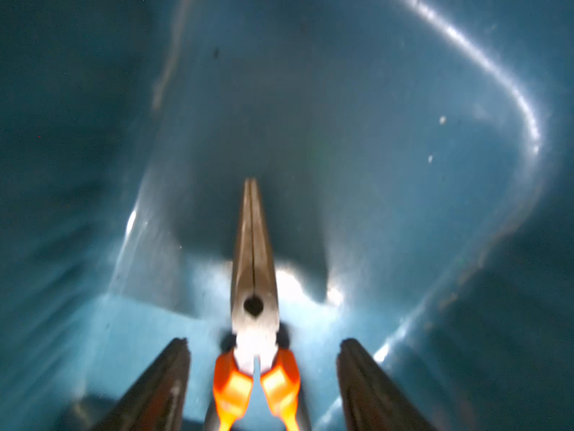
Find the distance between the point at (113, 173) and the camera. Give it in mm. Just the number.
74
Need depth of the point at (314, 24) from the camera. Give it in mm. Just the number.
72
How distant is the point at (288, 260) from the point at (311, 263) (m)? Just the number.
0.01
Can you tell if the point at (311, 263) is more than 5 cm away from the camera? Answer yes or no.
Yes.
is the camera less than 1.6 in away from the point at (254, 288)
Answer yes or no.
No.
